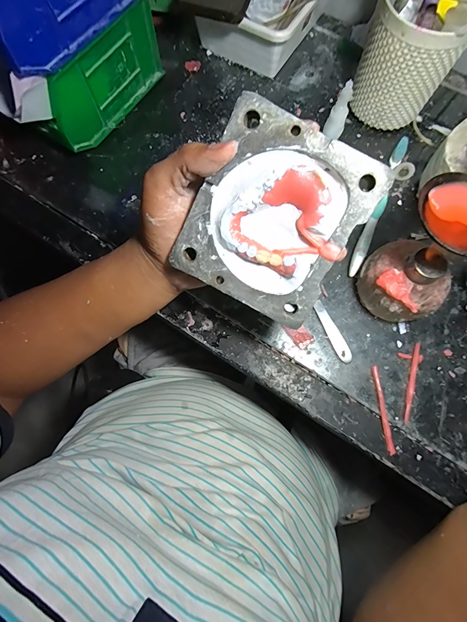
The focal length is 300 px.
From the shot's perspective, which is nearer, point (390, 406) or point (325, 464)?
point (390, 406)

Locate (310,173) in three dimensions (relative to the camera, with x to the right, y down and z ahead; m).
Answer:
(0.051, -0.092, 0.200)

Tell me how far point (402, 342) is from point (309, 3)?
39.0cm

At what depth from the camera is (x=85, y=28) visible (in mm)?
280

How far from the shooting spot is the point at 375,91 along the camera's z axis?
330mm

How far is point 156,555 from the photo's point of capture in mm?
216

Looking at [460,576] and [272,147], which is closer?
[272,147]

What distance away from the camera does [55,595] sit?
17.8 centimetres

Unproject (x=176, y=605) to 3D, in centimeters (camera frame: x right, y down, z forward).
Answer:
(-3.8, 20.0, 20.3)

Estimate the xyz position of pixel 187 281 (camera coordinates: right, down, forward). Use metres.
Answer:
(-0.040, -0.025, 0.259)

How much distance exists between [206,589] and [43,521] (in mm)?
123

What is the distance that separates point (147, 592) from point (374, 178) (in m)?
0.317

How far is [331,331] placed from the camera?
306mm

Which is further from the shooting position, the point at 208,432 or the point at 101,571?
the point at 208,432

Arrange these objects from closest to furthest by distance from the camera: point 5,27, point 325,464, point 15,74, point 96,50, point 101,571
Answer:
point 101,571 → point 5,27 → point 15,74 → point 96,50 → point 325,464

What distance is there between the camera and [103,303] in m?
0.270

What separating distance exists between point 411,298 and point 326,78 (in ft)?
1.065

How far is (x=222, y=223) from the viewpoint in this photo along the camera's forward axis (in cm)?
21.8

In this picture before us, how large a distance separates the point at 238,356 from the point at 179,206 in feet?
0.502

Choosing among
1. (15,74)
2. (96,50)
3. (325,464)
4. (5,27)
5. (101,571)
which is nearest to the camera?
(101,571)

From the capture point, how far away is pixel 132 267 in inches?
10.09

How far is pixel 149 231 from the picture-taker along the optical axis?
227mm

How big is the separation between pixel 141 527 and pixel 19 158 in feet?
1.346
